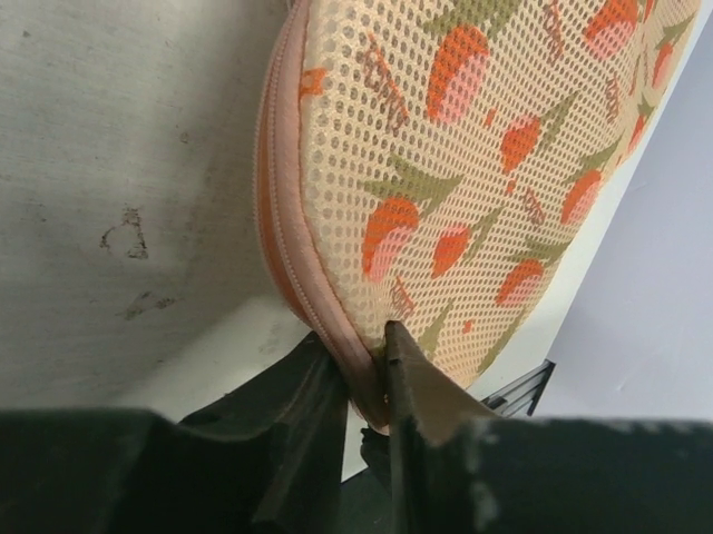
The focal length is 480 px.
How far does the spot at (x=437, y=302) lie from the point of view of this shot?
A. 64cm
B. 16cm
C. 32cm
B

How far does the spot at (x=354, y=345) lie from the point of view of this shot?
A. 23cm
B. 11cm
B

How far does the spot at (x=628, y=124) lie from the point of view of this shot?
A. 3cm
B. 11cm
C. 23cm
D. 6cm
C

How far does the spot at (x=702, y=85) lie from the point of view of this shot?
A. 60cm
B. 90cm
A

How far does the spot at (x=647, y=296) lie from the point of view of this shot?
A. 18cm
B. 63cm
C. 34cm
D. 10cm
B

